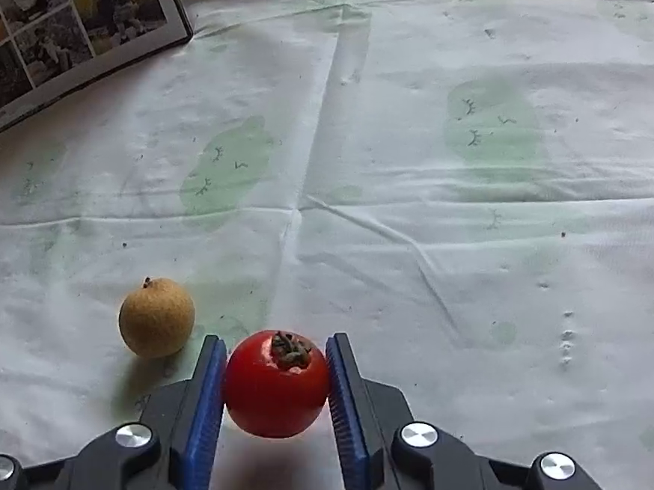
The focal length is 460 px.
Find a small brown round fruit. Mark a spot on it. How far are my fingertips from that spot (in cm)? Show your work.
Where the fingertips would meet: pixel (279, 359), depth ≈ 12.9 cm
Small brown round fruit: pixel (157, 316), depth ≈ 14.8 cm
Forward = object depth − fingertip depth = 14.8 − 12.9 = 1.9 cm
Right of the fingertips ≈ -4.0 cm
Down from the fingertips ≈ -0.8 cm
Total distance = √(forward² + right² + down²) = √(1.9² + (-4.0)² + (-0.8)²) = 4.5 cm
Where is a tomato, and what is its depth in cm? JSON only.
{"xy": [277, 377], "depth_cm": 10.6}
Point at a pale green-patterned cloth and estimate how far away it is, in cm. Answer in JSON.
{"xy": [572, 178], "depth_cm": 15.1}
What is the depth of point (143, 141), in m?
0.26
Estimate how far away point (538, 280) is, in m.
0.13
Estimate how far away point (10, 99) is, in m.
0.35
